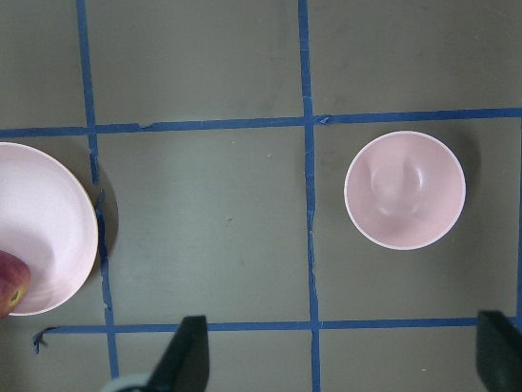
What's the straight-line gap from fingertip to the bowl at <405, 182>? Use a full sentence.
The gap from the gripper tips to the bowl at <405, 182> is around 0.340m.

